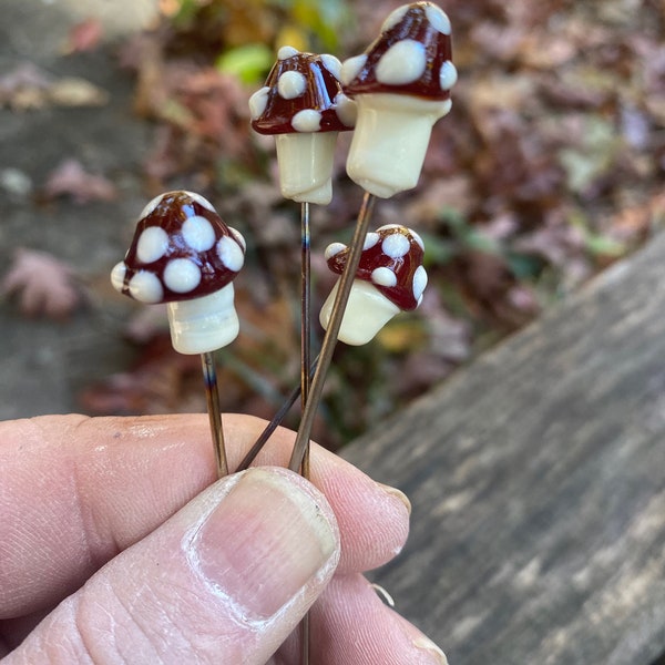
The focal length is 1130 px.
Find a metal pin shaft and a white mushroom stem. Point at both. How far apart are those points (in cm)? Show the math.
Metal pin shaft: pixel (333, 331), depth ≈ 13.3 cm
White mushroom stem: pixel (391, 141), depth ≈ 12.5 cm
Offset across the image ≈ 2.2 cm
Depth offset = 13.3 - 12.5 = 0.8 cm
Straight-line distance = sqrt(offset across the image^2 + depth offset^2) = sqrt(2.2^2 + 0.8^2) = 2.3 cm
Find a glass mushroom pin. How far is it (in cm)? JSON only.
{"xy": [188, 282], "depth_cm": 12.4}
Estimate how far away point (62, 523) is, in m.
0.160
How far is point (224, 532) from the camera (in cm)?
13.9
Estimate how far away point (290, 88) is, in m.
0.132
